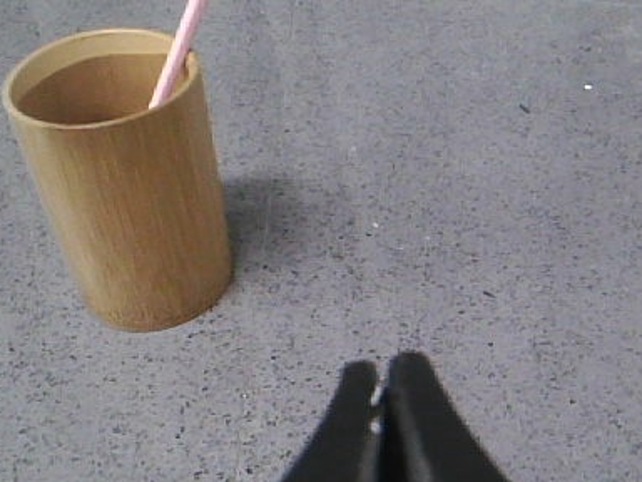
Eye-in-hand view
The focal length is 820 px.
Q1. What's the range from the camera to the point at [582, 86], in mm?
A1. Roughly 566 mm from the viewpoint.

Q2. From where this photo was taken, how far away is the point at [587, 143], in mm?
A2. Maybe 521 mm.

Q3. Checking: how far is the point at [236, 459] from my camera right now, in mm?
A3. Estimated at 371 mm.

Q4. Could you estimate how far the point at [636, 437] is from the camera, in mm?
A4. I'd estimate 365 mm.

